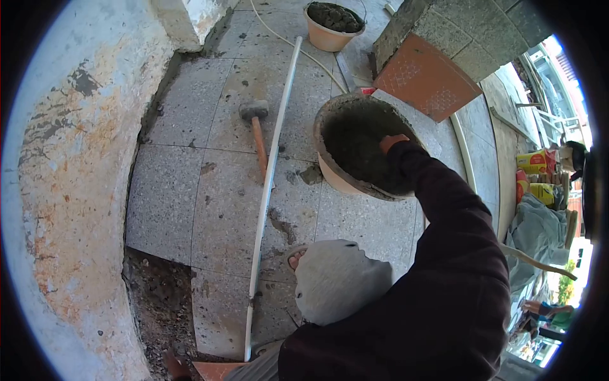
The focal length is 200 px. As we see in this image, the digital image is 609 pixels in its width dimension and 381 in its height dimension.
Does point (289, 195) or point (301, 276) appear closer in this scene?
point (301, 276)

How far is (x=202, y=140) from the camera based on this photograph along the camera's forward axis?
57.2cm

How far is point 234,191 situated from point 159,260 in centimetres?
39.9

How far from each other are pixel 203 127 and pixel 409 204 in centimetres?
79.8

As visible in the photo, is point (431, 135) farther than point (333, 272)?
Yes

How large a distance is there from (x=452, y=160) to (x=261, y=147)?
2.786 ft

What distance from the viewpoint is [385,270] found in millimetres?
266

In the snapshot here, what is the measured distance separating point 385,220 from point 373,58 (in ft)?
2.288

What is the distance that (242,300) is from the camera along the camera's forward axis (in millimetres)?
555

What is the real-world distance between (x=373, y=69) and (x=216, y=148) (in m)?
0.711

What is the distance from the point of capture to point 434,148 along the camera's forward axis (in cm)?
67.7

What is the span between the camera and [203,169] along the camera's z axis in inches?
22.35

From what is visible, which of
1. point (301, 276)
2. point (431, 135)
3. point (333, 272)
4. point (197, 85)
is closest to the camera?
point (333, 272)

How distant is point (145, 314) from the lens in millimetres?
508

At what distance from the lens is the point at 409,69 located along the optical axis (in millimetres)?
507

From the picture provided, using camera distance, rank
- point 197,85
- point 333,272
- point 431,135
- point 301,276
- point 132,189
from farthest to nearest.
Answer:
point 431,135 > point 197,85 > point 132,189 > point 301,276 > point 333,272

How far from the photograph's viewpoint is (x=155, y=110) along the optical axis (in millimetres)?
531

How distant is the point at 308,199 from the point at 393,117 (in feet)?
1.157

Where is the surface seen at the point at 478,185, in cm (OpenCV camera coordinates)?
(95.2, -5.3, 71.4)

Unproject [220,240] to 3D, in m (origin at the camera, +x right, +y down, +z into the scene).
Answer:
(-0.249, 0.141, 0.564)

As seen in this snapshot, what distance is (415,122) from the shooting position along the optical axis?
674 millimetres

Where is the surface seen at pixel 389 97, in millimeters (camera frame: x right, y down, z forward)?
(359, -397, 662)

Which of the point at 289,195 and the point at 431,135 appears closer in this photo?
the point at 289,195
